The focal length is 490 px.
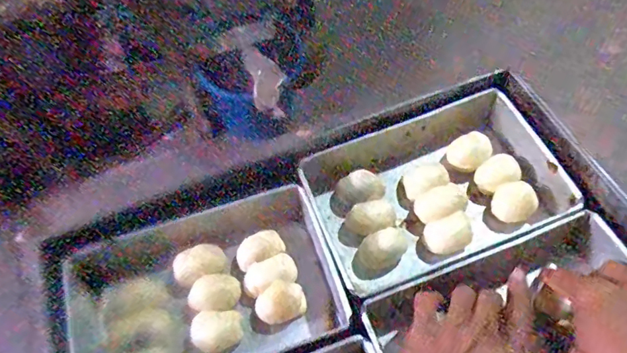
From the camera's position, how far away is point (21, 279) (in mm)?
362

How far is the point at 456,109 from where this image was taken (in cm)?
47.1

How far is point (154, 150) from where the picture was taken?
364mm

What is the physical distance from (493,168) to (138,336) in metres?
0.343

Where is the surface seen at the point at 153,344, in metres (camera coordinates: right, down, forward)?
(-0.130, 0.136, 0.397)

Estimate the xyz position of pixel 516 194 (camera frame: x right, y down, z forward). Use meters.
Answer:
(0.179, 0.016, 0.431)

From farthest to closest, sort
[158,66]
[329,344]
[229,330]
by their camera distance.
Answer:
1. [229,330]
2. [329,344]
3. [158,66]

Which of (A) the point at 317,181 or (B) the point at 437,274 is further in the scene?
(A) the point at 317,181

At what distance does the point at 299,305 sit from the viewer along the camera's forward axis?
0.410m

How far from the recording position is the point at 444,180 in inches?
17.72

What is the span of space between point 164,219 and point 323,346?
17.1cm

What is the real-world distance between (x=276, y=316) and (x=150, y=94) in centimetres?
20.5

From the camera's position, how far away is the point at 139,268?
435mm

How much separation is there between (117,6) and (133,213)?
20.6cm

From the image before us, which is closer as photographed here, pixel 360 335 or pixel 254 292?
pixel 360 335

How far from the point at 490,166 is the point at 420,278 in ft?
0.466

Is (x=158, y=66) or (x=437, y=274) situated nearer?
(x=158, y=66)

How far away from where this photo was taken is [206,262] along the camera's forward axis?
43.3 cm

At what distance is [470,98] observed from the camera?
466 mm

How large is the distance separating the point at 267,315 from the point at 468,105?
0.272 meters

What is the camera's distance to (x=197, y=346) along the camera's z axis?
15.64 inches

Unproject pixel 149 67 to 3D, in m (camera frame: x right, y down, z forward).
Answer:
(-0.100, -0.066, 0.297)

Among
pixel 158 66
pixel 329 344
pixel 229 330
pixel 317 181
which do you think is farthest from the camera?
pixel 317 181
